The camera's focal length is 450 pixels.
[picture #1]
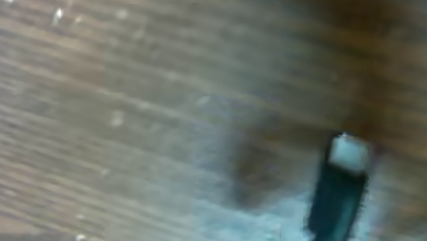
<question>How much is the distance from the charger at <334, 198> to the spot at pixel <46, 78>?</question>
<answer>The real-world distance between the charger at <334, 198> and the spot at pixel <46, 78> is approximately 3.2 inches.</answer>
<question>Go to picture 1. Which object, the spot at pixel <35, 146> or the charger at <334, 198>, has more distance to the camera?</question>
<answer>Of the two, the spot at pixel <35, 146> and the charger at <334, 198>, the farther is the spot at pixel <35, 146>.</answer>
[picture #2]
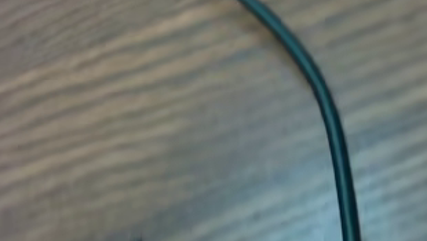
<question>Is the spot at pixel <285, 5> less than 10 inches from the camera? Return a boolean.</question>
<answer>true</answer>
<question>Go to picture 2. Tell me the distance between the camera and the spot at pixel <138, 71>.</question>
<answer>The photo places the spot at pixel <138, 71> at a depth of 6.4 inches.</answer>
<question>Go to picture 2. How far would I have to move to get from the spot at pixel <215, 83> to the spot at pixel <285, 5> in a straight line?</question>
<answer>The distance from the spot at pixel <215, 83> to the spot at pixel <285, 5> is 1.4 inches.</answer>
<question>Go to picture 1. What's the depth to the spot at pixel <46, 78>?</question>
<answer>The camera sees the spot at pixel <46, 78> at a depth of 5.0 inches.</answer>
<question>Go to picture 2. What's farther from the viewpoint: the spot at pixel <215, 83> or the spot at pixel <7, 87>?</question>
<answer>Of the two, the spot at pixel <215, 83> and the spot at pixel <7, 87>, the farther is the spot at pixel <7, 87>.</answer>
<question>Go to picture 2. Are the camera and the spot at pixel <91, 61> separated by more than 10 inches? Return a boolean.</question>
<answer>false</answer>
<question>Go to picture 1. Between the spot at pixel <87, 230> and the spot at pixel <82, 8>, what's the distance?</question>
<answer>The estimated distance from the spot at pixel <82, 8> to the spot at pixel <87, 230> is 2.5 inches.</answer>
